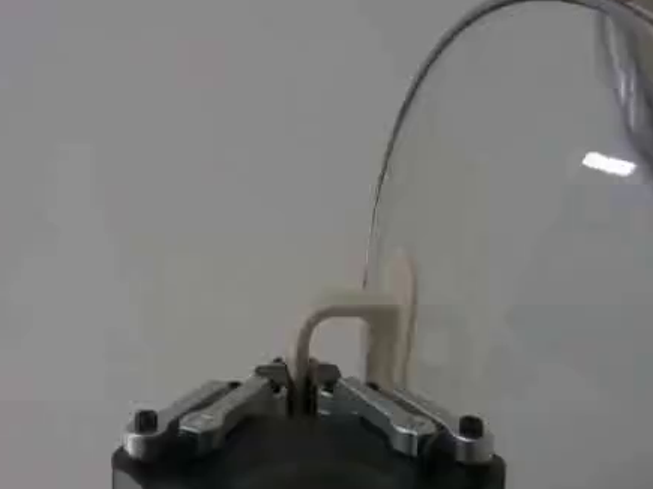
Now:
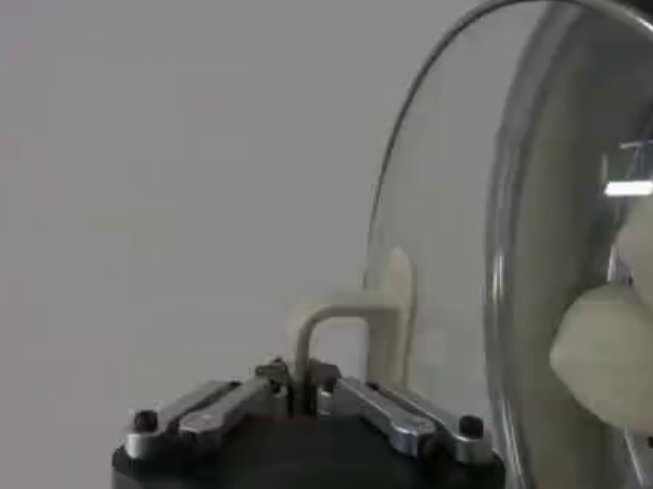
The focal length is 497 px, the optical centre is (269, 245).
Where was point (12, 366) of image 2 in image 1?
[128, 169]
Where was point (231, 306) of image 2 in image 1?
[322, 78]
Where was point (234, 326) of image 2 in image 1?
[327, 97]
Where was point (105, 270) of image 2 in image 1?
[198, 61]
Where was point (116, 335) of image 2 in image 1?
[215, 124]
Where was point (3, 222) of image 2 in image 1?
[98, 30]
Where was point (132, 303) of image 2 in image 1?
[227, 90]
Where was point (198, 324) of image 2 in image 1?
[292, 101]
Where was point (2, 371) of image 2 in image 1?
[119, 175]
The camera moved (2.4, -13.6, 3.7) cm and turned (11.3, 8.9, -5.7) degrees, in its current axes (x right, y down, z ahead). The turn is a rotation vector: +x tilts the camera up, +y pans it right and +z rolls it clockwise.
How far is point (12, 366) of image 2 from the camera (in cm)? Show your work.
Same point in image 1: (128, 169)
Lens distortion: small
Without the rotation = (128, 169) rotated by (-11.3, -8.9, 5.7) degrees = (46, 248)
Parallax in y = 248 − 366 = -118 px
Pixels from centre = 248 − 245 = 3 px
Depth = (focal length × move down − pixels from centre × move ahead) / parallax = (497 × (-13.6) − 3 × 3.7) / (-118) = (-6759.2 − 11.1) / (-118) = -6770.3 / (-118) = 57.4 cm
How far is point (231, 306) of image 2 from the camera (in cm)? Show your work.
Same point in image 1: (322, 78)
Lens distortion: small
Without the rotation = (322, 78) rotated by (-11.3, -8.9, 5.7) degrees = (255, 184)
Parallax in y = 184 − 306 = -122 px
Pixels from centre = 184 − 245 = -61 px
Depth = (focal length × move down − pixels from centre × move ahead) / parallax = (497 × (-13.6) − (-61) × 3.7) / (-122) = (-6759.2 − (-225.7)) / (-122) = -6533.5 / (-122) = 53.6 cm
